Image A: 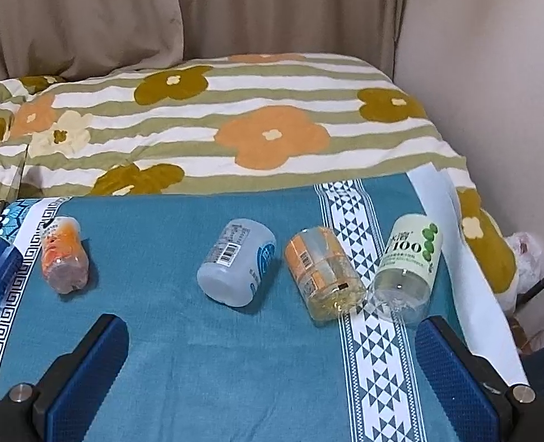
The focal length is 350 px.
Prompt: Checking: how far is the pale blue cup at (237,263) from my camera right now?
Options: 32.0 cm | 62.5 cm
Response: 32.0 cm

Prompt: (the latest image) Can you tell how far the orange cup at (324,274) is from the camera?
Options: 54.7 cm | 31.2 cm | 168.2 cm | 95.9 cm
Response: 31.2 cm

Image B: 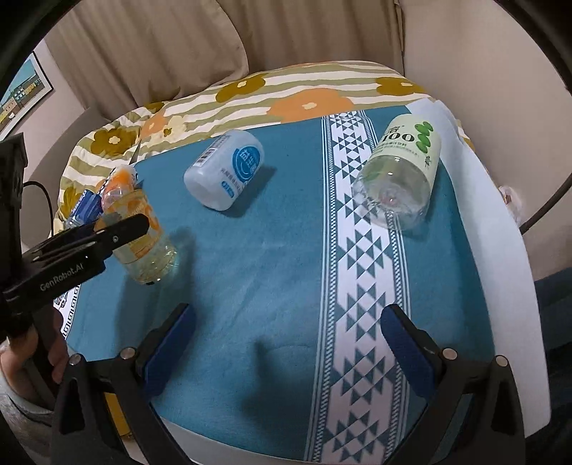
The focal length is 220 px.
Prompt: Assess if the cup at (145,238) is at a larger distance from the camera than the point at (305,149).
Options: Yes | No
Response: No

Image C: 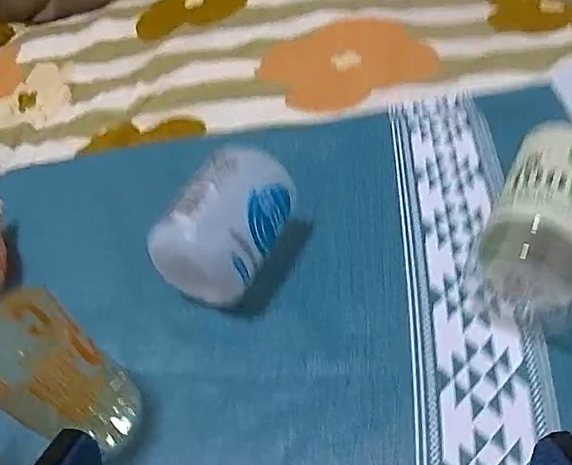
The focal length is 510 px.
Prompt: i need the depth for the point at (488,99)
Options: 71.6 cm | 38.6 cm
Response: 38.6 cm

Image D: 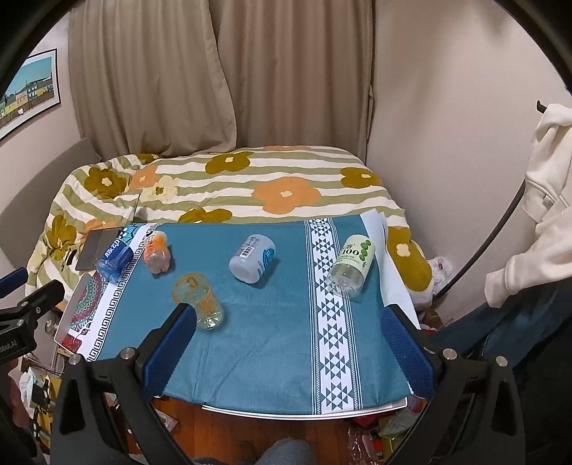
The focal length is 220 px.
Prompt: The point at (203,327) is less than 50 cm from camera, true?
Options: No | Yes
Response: Yes

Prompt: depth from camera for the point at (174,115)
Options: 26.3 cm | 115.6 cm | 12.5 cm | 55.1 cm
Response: 115.6 cm

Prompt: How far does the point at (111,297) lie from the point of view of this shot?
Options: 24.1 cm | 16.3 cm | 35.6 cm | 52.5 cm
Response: 35.6 cm

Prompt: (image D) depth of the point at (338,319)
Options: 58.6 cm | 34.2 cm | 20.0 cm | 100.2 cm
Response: 34.2 cm

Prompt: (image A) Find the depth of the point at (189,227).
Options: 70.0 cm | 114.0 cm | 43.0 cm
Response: 43.0 cm

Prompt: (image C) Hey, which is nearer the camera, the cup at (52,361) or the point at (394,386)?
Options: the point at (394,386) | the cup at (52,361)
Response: the cup at (52,361)

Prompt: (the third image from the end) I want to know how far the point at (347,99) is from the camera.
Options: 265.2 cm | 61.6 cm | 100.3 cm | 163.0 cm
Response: 61.6 cm

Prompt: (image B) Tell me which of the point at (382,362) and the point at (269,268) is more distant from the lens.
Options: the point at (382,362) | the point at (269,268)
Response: the point at (269,268)

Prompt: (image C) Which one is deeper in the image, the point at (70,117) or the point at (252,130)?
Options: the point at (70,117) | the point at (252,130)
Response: the point at (70,117)

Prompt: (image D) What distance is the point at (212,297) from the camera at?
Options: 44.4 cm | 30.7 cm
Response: 30.7 cm

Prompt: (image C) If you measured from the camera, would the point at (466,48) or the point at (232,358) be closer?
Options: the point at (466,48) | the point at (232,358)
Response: the point at (232,358)

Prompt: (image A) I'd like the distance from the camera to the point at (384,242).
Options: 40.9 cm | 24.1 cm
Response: 40.9 cm

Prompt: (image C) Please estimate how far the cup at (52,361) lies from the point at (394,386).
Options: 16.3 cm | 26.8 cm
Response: 16.3 cm

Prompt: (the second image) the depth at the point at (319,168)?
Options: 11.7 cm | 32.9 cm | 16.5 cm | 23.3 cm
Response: 23.3 cm

